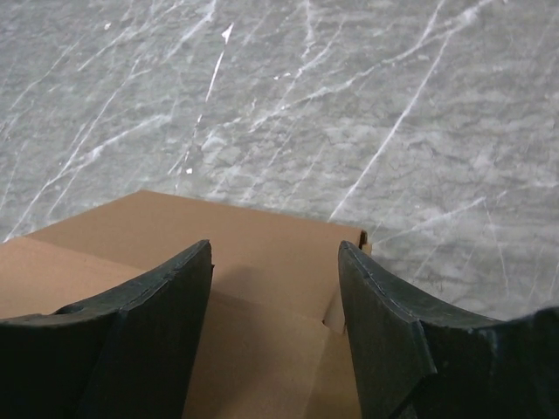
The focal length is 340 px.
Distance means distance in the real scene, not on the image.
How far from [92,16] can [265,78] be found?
0.938 feet

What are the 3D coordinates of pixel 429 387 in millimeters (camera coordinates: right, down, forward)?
(25, 31, 59)

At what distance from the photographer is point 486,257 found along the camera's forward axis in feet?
0.761

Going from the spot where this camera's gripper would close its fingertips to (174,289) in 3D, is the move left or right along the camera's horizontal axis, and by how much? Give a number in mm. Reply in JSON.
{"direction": "left", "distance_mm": 27}

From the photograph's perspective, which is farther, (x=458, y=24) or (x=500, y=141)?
(x=458, y=24)

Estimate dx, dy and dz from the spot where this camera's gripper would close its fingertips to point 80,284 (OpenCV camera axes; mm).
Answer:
(-93, 18, 14)

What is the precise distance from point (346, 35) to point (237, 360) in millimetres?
303

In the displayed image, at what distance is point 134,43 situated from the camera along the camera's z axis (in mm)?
402

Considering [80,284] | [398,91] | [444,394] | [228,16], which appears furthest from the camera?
[228,16]

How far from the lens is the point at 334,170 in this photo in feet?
0.926

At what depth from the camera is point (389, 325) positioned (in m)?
0.074

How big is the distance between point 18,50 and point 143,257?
480mm

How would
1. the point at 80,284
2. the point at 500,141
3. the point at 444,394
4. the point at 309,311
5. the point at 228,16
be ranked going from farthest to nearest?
the point at 228,16
the point at 500,141
the point at 80,284
the point at 309,311
the point at 444,394

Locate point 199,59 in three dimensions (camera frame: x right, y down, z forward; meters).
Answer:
(-0.092, -0.158, 0.365)

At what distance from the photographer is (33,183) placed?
374 millimetres

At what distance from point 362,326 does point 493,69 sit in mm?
269

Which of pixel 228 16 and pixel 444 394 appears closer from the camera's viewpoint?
pixel 444 394

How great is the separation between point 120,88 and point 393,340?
410 mm

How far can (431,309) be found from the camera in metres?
0.076

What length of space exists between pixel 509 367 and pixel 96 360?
64mm

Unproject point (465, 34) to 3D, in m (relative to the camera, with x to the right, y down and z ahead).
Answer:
(0.153, -0.148, 0.290)

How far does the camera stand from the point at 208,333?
137 mm

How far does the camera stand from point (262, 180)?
0.297 metres

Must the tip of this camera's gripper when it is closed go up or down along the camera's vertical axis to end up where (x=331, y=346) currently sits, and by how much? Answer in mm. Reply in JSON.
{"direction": "down", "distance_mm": 34}

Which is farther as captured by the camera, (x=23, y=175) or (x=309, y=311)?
(x=23, y=175)

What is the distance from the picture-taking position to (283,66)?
331 millimetres

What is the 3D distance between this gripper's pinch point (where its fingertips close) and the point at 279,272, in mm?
20
